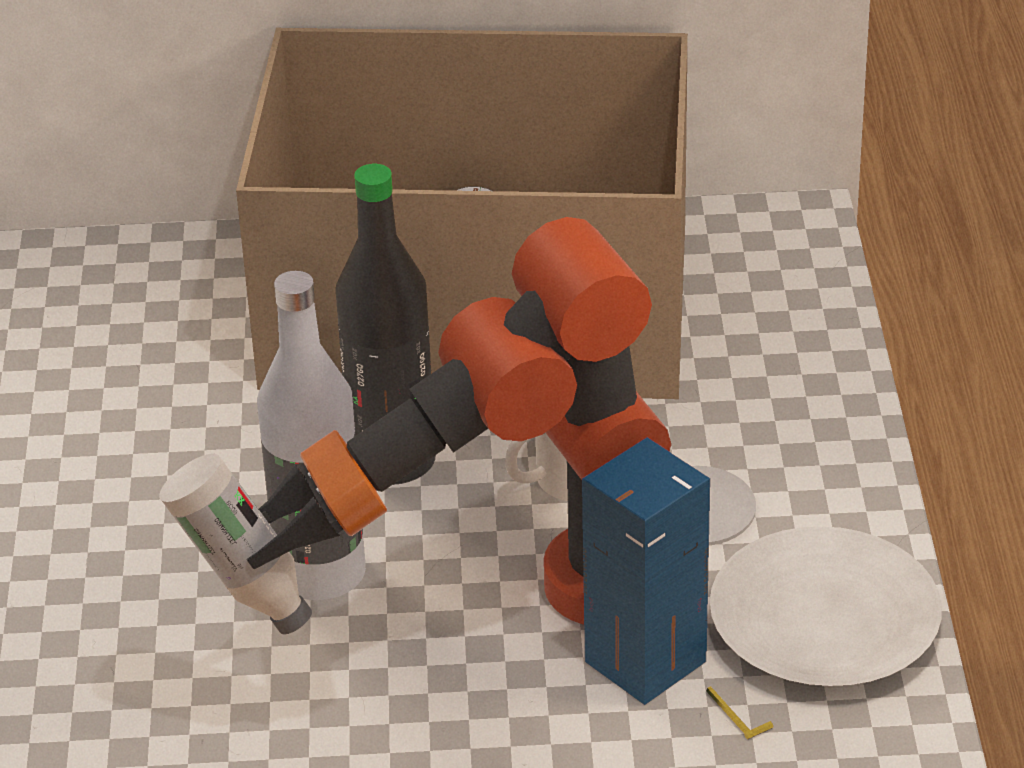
Range to the hex key at pixel [736, 719]?
[a] 4.48 m
[b] 2.27 m
b

Looking at this photo, what's the depth of the bottle at pixel [381, 310]?
[a] 2.39 m
[b] 0.55 m
[c] 0.26 m
[d] 1.14 m
a

For the log: distance between the hex key at pixel [736, 719] and the spot at pixel [463, 456]?
[a] 4.03 m
[b] 0.86 m
[c] 0.40 m
[d] 1.86 m
c

